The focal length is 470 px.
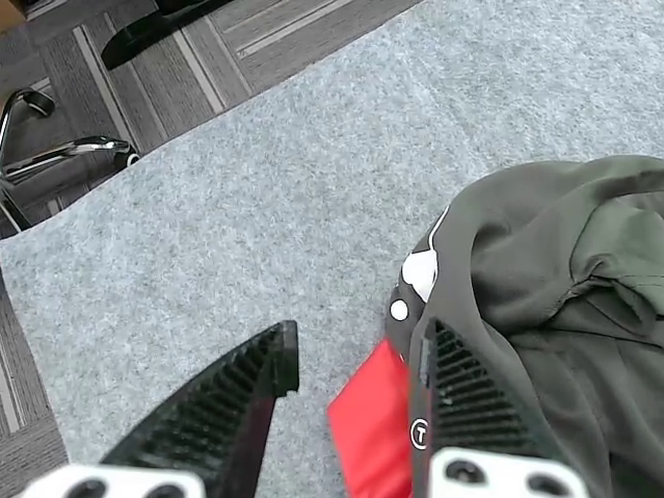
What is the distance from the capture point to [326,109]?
0.330 m

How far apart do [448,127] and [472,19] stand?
0.288 ft

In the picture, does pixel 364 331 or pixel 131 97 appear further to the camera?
pixel 131 97

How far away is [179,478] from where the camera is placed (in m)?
0.073

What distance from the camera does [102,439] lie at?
280 millimetres

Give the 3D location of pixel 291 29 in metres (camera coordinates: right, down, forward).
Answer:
(-0.109, -0.587, 1.261)

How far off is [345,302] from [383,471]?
10.0 centimetres

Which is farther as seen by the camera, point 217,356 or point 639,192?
point 217,356

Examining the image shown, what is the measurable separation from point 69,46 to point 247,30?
0.517 m

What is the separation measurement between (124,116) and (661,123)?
4.054 ft

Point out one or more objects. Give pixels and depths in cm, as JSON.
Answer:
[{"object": "olive shirt", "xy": [549, 270], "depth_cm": 21.4}]

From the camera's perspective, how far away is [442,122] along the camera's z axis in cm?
31.8

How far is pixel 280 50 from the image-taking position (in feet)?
4.095

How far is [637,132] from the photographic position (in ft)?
0.980

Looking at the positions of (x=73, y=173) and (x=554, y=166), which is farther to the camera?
(x=73, y=173)

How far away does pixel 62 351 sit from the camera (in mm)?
300

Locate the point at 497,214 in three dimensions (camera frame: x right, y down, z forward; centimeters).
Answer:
(8.6, -1.8, 25.0)

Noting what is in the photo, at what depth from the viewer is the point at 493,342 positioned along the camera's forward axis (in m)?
0.200
